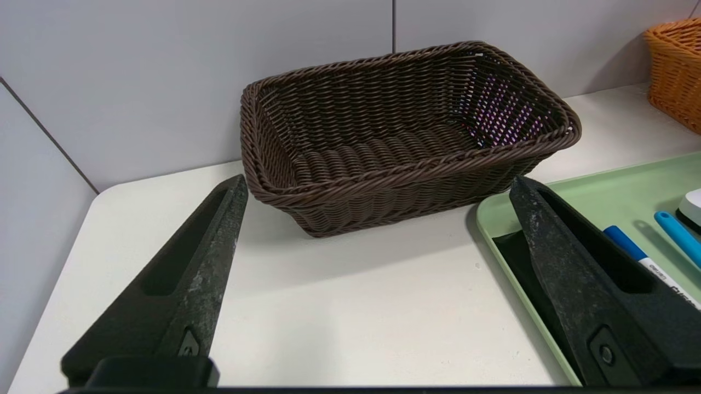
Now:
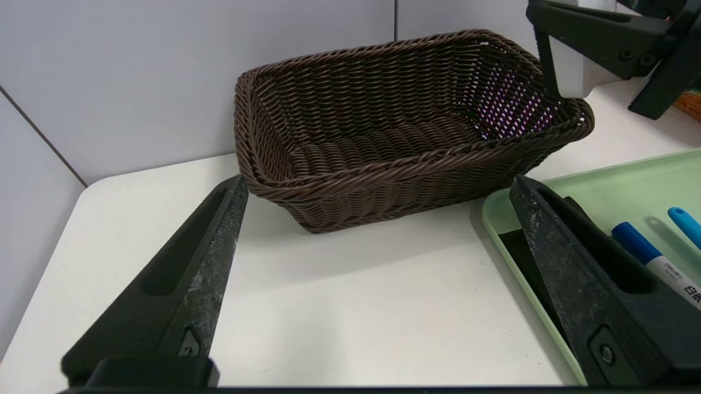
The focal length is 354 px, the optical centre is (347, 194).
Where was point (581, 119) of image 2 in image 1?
[569, 128]
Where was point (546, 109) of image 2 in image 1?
[537, 118]
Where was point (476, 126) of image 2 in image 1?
[472, 133]
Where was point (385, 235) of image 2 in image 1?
[384, 238]
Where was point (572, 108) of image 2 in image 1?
[561, 117]
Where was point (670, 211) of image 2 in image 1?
[656, 215]
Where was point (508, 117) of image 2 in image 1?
[502, 125]
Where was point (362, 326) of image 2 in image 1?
[362, 326]
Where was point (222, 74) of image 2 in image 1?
[228, 86]
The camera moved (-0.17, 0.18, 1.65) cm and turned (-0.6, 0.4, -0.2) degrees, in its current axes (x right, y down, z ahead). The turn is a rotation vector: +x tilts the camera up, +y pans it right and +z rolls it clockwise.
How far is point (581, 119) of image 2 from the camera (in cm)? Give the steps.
Same point in image 1: (569, 128)
Lens distortion: small
Corrected for the turn = (569, 128) rotated by (0.6, -0.4, 0.2) degrees = (566, 125)
Parallax in x = 566 - 581 = -15 px
Pixels from centre = 566 - 347 = 219 px
Depth = (focal length × move right - pixels from centre × move ahead) / parallax = (354 × (-0.17) - 219 × 1.65) / (-15) = (-60.18 - 361.35) / (-15) = -421.53 / (-15) = 28.1 cm
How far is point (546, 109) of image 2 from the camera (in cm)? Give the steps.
Same point in image 1: (537, 118)
Lens distortion: small
Corrected for the turn = (537, 118) rotated by (0.6, -0.4, 0.2) degrees = (535, 115)
Parallax in x = 535 - 546 = -11 px
Pixels from centre = 535 - 347 = 188 px
Depth = (focal length × move right - pixels from centre × move ahead) / parallax = (354 × (-0.17) - 188 × 1.65) / (-11) = (-60.18 - 310.2) / (-11) = -370.38 / (-11) = 33.7 cm
